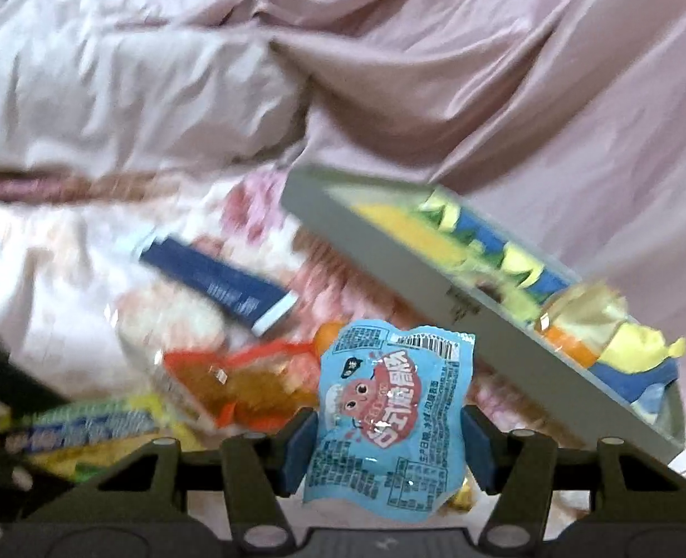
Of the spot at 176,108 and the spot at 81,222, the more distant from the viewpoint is the spot at 176,108.
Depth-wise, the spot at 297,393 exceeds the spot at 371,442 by 4.9 in.
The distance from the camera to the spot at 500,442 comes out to 3.7 in.
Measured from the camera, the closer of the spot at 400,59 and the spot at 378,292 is the spot at 378,292.
